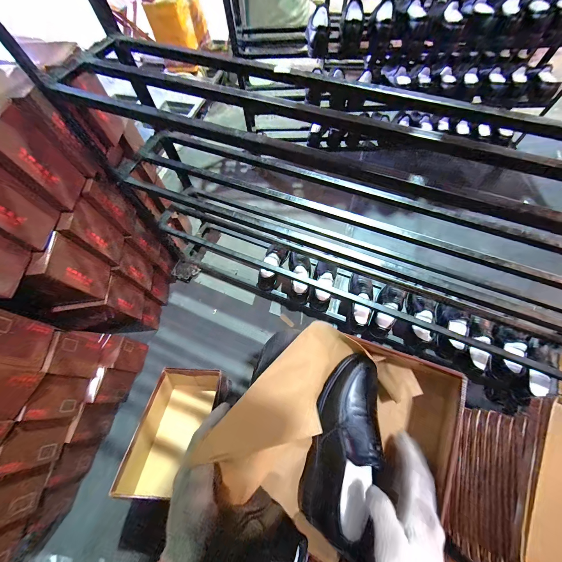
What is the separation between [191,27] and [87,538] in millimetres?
2767

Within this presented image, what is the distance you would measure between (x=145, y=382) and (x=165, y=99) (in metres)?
1.728

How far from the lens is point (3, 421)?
0.573 metres

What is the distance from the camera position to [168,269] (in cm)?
110.2

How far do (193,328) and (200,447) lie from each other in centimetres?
92.9

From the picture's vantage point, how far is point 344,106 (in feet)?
4.291

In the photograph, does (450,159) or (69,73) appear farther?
(450,159)

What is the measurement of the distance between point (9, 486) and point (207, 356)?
0.637 m

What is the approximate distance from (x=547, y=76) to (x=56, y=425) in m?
2.457

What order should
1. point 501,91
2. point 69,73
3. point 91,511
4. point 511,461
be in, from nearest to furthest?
point 69,73
point 511,461
point 91,511
point 501,91

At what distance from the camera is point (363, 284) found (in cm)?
96.1

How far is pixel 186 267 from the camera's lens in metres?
1.143

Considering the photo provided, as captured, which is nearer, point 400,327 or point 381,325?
point 381,325

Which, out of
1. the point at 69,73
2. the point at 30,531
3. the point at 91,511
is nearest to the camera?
the point at 69,73

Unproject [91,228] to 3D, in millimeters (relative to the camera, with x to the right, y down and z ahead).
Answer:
(-546, -152, 690)

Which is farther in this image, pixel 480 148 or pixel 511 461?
pixel 480 148

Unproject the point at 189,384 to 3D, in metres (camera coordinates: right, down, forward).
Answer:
(-0.347, 0.391, 0.904)

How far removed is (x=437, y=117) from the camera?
1373 mm

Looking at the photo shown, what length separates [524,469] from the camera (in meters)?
0.534

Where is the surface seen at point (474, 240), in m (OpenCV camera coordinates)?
(1.084, -0.226, 1.342)

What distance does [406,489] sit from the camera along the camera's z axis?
291 mm

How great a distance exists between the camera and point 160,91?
5.036 feet

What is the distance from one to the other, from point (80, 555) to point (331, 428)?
1061mm
